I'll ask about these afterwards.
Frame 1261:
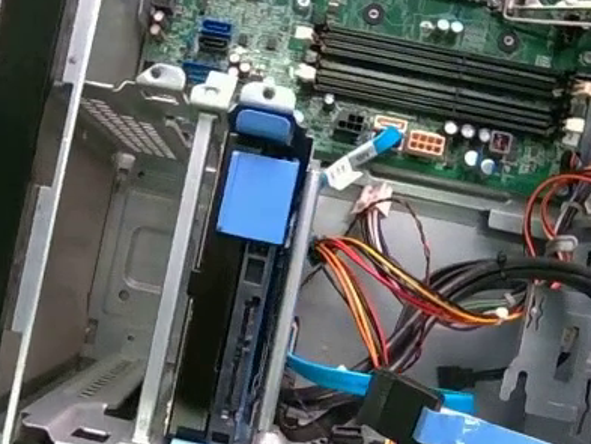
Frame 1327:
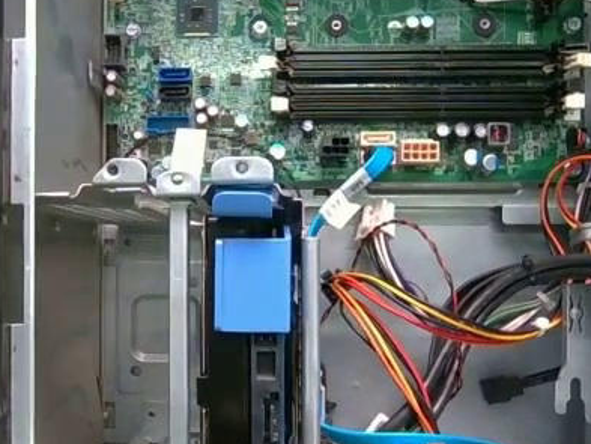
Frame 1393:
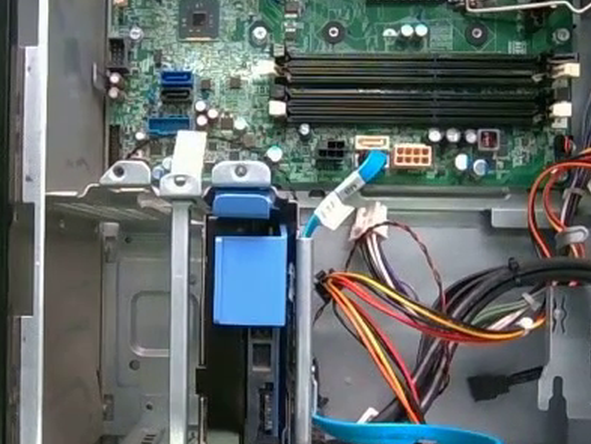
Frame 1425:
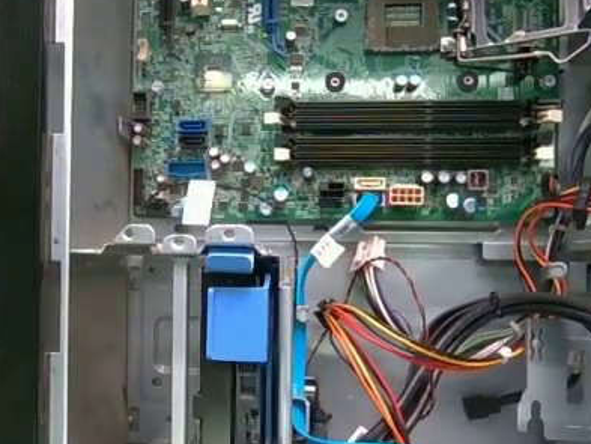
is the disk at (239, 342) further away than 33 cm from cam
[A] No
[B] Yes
[A] No

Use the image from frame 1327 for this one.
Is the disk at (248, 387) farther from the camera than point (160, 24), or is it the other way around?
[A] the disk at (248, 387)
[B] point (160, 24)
[B] point (160, 24)

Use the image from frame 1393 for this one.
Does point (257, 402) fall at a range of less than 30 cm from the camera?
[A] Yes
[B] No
[A] Yes

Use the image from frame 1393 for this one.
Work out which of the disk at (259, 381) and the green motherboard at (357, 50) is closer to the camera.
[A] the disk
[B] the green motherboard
[A] the disk

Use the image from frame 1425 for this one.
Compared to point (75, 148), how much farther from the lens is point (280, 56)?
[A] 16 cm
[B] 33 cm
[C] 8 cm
[C] 8 cm

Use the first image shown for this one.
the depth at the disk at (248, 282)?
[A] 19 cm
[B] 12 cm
[A] 19 cm

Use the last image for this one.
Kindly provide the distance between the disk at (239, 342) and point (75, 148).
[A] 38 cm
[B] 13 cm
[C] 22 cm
[B] 13 cm

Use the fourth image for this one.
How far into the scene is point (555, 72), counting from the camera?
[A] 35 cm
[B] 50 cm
[A] 35 cm

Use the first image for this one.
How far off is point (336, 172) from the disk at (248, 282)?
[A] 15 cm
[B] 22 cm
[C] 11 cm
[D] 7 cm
[C] 11 cm

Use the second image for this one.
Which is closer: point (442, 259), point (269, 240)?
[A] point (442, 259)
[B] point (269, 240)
[B] point (269, 240)

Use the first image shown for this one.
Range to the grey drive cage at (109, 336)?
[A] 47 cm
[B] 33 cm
[B] 33 cm

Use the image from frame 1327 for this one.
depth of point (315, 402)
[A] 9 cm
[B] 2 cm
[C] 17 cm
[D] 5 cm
[C] 17 cm

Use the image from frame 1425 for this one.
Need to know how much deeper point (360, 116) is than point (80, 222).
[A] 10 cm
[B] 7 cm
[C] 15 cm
[B] 7 cm

